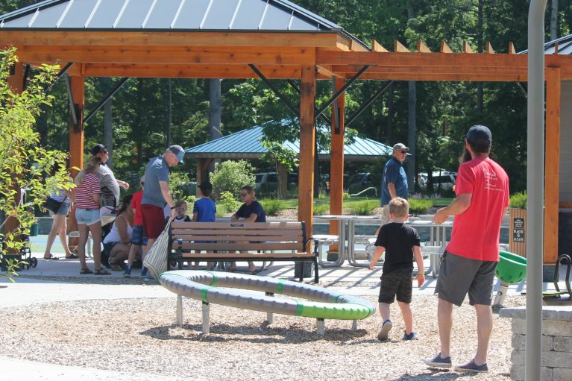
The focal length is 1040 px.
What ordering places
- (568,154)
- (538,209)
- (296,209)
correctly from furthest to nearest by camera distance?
(296,209) → (568,154) → (538,209)

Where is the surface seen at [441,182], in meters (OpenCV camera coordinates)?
(7.65, -0.40, 51.07)

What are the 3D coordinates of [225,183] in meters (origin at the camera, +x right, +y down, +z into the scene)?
(-1.93, -0.24, 33.24)

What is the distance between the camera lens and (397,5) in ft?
149

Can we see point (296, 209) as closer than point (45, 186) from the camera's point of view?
No

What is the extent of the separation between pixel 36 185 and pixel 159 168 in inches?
285

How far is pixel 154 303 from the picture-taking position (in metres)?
12.0

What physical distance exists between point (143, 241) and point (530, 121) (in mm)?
9881

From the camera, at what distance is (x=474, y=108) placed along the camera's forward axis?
45093 mm

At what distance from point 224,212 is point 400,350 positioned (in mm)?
20560

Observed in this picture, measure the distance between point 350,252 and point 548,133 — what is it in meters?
3.78

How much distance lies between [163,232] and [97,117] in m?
38.1

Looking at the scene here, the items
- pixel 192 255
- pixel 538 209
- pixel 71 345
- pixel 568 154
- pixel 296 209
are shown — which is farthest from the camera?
pixel 296 209

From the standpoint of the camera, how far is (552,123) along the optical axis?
1413 centimetres

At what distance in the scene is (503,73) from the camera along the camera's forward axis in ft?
53.7

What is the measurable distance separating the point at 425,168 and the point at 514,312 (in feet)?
143

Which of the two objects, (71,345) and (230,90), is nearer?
(71,345)

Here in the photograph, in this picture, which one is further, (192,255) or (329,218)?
(329,218)

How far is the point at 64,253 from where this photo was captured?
734 inches

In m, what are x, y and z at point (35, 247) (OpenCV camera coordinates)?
(-4.42, 1.01, 18.42)

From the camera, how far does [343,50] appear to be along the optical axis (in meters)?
14.6

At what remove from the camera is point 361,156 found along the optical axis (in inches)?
1599

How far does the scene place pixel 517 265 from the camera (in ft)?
33.3
